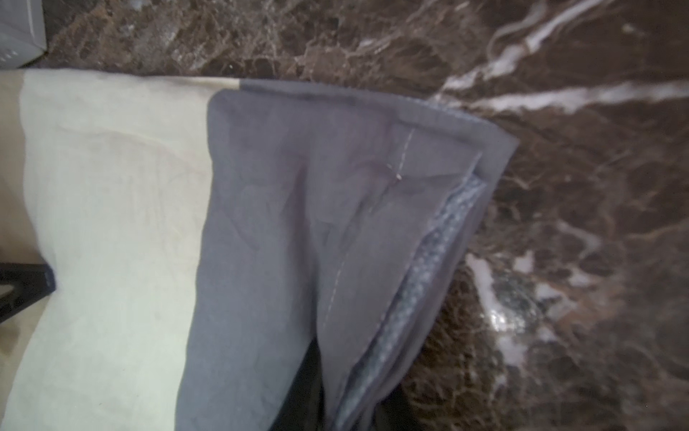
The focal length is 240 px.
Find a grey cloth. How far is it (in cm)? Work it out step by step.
Location: (355, 180)
Edge pixels: (201, 252), (449, 278)
Size in pixels = √((449 - 201)² + (278 - 252)²) = 249 px
Real size ≈ 9.8 cm
Depth = focal length · real size / size in pixels = 240 · 9.8 / 249 = 9.4 cm
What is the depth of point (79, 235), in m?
0.118
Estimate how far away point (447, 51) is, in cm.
8.6
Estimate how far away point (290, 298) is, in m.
0.095
